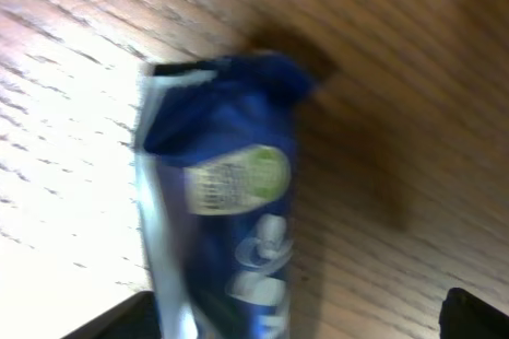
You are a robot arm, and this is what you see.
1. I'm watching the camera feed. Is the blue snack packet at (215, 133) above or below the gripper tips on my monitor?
above
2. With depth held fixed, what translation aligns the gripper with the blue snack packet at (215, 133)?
left: 1.6 centimeters, then up: 5.1 centimeters
